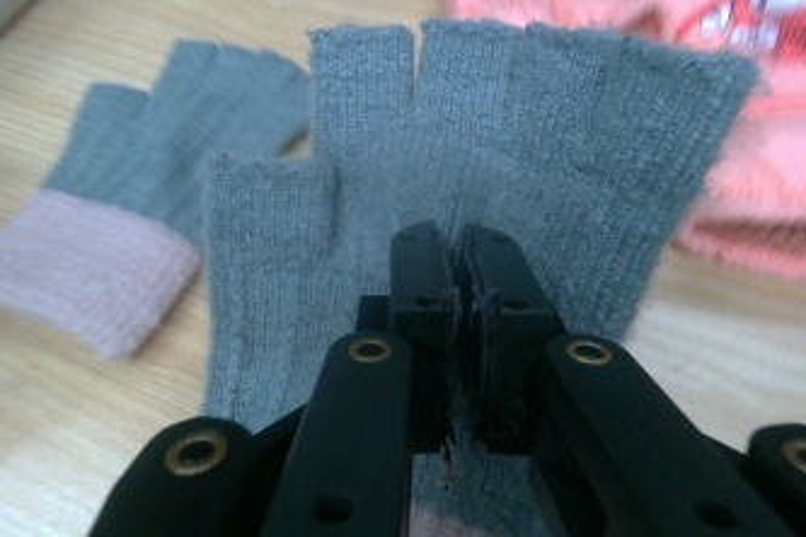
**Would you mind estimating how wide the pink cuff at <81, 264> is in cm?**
5.1 centimeters

